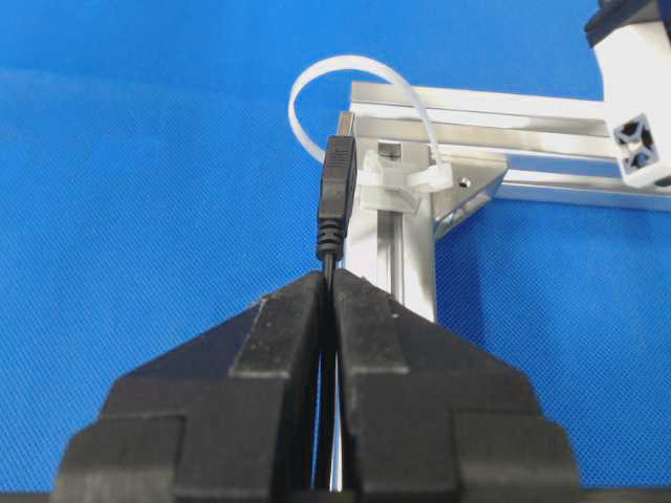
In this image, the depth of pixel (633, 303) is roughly 0.232 m.
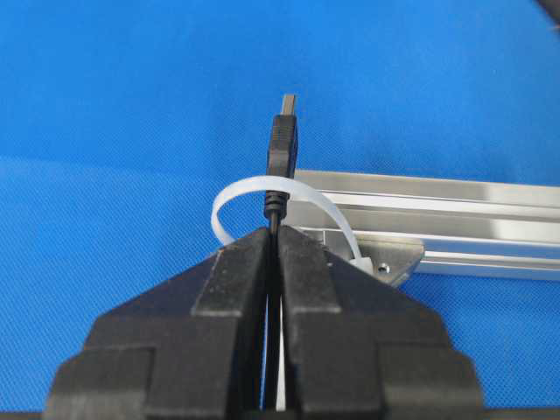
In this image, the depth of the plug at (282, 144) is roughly 0.165 m.
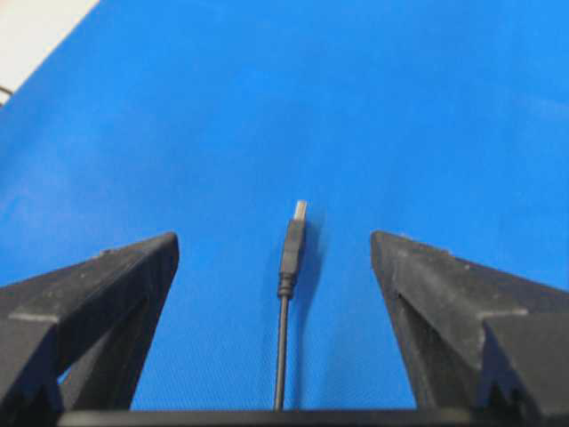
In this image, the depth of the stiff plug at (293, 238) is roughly 0.254 m.
